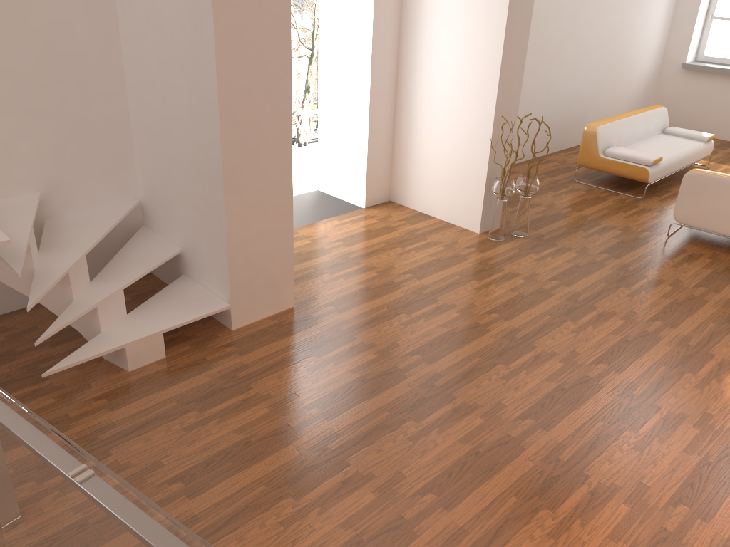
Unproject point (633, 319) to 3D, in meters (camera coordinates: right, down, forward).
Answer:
(1.86, 0.32, 4.38)

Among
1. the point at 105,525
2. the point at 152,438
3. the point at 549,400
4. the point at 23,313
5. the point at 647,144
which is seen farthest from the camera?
the point at 647,144

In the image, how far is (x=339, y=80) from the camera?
19.5ft

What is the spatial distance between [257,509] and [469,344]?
1790 millimetres

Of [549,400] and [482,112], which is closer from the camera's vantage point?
[549,400]

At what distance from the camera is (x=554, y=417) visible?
11.1ft

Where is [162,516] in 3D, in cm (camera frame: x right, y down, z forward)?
(-55, 67, 174)

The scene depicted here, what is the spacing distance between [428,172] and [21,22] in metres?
3.48

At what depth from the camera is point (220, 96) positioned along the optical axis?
3.41 meters

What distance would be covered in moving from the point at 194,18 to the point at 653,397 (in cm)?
327

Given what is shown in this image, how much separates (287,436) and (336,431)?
0.80ft

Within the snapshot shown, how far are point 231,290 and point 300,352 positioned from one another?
0.58m

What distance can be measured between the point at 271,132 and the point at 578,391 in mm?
2320

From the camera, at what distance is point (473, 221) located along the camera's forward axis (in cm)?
570

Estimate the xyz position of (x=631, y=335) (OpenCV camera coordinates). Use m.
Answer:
(1.77, 0.41, 4.19)

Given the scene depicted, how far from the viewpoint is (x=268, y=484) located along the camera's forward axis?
286cm

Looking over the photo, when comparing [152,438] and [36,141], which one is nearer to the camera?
[152,438]

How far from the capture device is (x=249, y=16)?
11.0 feet

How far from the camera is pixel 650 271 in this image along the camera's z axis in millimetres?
5112

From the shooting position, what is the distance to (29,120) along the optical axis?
382 cm

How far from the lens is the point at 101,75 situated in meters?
4.03

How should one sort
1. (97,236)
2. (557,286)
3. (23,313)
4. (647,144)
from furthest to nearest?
(647,144) > (557,286) > (23,313) > (97,236)

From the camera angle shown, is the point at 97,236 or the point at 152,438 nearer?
the point at 152,438
